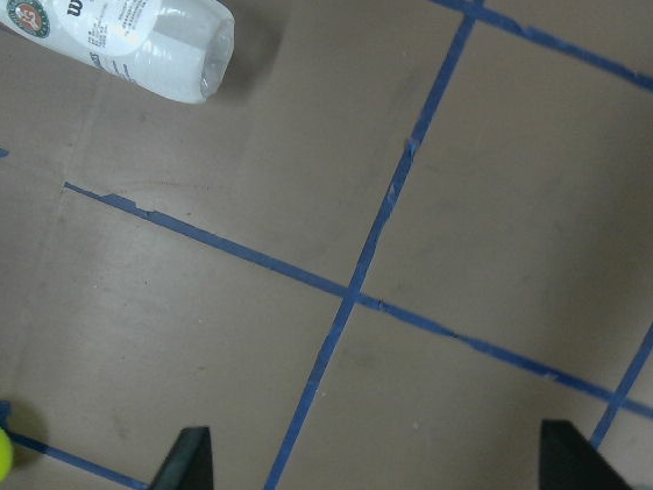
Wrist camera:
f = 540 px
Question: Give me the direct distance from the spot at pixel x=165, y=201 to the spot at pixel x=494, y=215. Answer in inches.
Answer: About 10.3 inches.

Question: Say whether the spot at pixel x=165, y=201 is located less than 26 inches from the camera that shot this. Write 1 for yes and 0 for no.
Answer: 1

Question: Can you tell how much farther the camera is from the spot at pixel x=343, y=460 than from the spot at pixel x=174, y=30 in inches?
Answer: About 4.9 inches.

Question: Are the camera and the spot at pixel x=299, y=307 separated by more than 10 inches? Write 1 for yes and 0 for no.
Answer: 1

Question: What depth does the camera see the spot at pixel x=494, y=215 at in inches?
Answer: About 16.7 inches.

